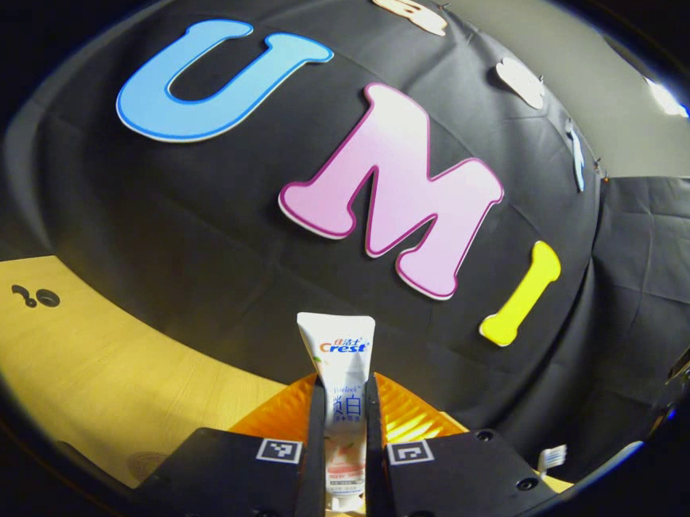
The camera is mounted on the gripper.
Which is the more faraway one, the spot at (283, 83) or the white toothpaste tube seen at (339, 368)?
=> That would be the spot at (283, 83).
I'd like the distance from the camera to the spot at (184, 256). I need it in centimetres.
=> Somewhere near 33.0 cm.
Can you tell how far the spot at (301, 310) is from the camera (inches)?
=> Somewhere near 15.5 in.
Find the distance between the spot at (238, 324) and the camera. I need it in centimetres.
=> Around 38.0 cm.
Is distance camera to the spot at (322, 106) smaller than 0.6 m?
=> Yes
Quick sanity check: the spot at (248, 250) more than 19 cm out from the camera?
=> Yes
